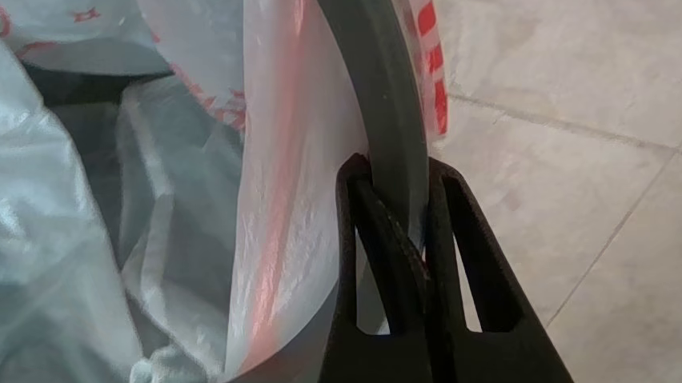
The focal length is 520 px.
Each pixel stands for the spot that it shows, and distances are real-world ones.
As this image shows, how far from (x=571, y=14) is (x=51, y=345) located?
1.222 ft

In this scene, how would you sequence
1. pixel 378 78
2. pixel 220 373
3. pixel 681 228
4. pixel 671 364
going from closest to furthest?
1. pixel 378 78
2. pixel 220 373
3. pixel 681 228
4. pixel 671 364

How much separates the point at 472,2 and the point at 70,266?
302 mm

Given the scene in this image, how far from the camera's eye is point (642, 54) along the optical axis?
38.3cm

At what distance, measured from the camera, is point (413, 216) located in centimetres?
12.0

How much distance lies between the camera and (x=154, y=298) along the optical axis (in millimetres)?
200

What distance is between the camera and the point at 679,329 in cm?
58.0

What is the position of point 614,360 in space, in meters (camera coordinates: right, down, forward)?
(0.339, 0.209, 0.617)

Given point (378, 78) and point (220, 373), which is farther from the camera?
point (220, 373)

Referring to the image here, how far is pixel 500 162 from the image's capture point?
1.462ft

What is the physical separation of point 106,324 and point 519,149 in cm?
35.1

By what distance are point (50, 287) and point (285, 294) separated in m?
0.103

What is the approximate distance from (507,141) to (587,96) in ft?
0.237

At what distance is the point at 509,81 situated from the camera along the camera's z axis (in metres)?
0.400

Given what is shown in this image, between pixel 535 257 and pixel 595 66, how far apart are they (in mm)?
207

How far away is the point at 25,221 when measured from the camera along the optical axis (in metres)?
0.200

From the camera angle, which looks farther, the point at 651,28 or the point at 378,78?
the point at 651,28

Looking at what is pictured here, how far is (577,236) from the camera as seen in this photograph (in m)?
0.496

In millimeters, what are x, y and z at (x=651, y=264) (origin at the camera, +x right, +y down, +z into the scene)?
(325, 76, 517)

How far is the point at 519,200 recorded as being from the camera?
47.0 centimetres

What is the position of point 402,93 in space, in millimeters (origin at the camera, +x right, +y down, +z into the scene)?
(13, -20, 107)

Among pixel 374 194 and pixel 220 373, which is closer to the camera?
pixel 374 194

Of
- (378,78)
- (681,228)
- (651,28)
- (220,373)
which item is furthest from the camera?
(681,228)
